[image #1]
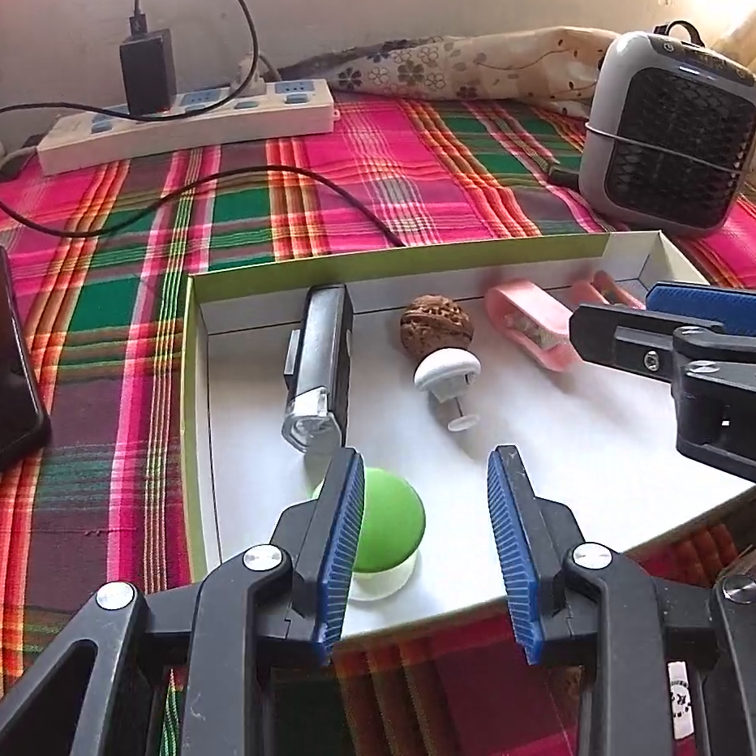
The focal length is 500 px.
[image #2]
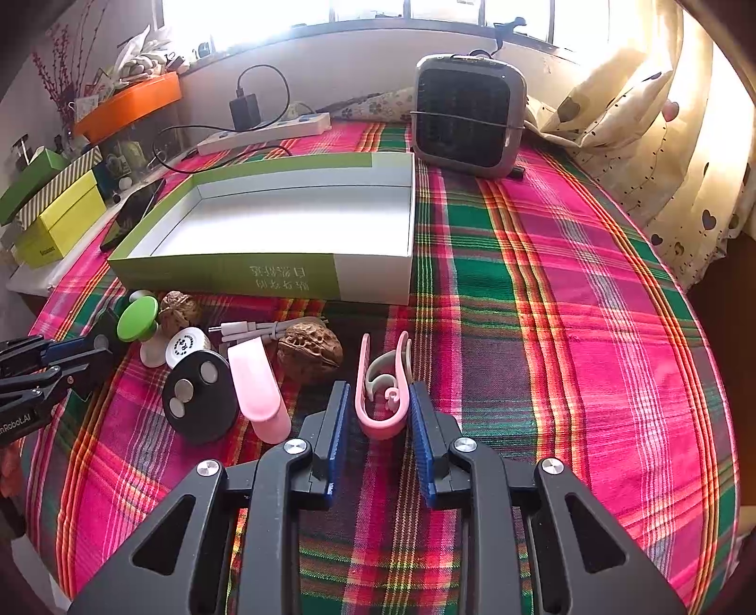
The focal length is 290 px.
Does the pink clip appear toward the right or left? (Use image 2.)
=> Left
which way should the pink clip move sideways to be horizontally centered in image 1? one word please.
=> Left
